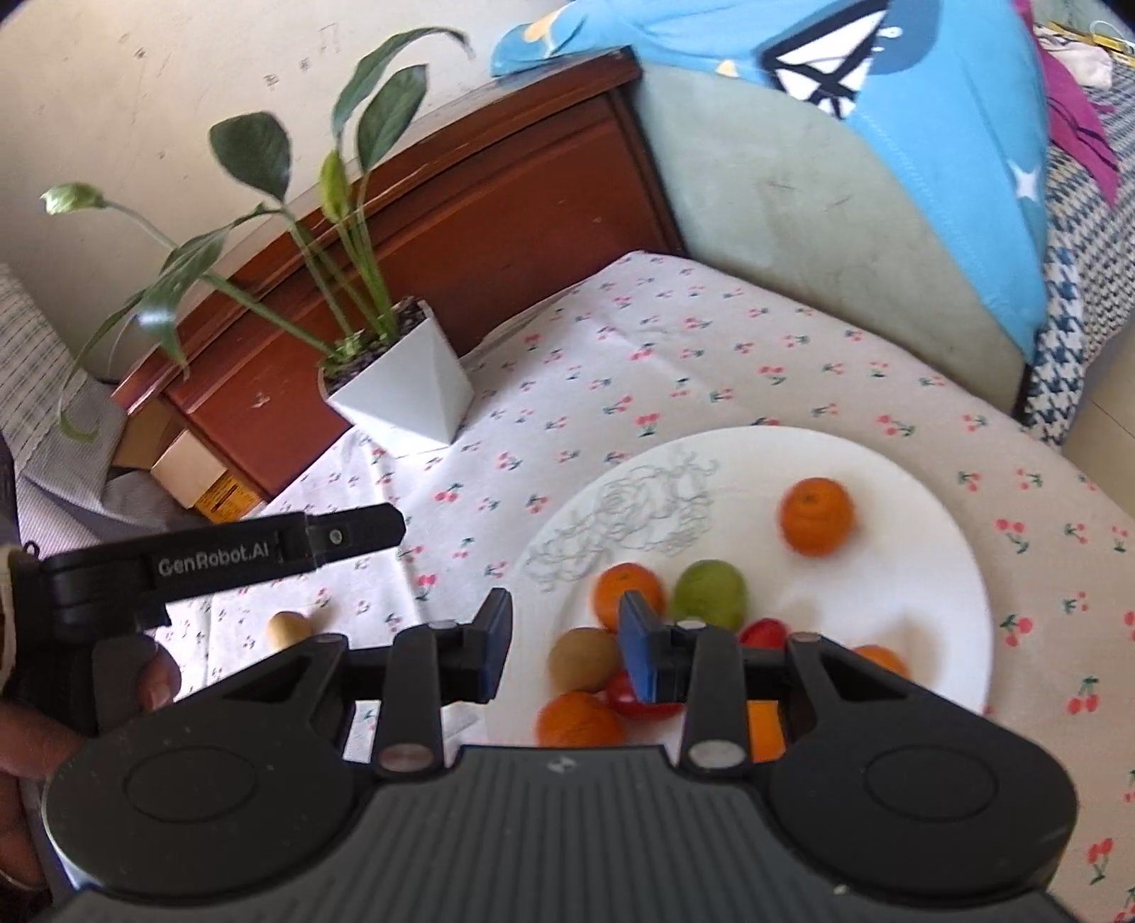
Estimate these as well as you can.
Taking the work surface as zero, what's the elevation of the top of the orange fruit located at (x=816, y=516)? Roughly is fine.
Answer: 3cm
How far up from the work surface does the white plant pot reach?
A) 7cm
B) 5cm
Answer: A) 7cm
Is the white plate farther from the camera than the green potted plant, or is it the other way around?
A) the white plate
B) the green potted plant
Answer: B) the green potted plant
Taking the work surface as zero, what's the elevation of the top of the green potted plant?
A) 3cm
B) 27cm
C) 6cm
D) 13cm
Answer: B) 27cm
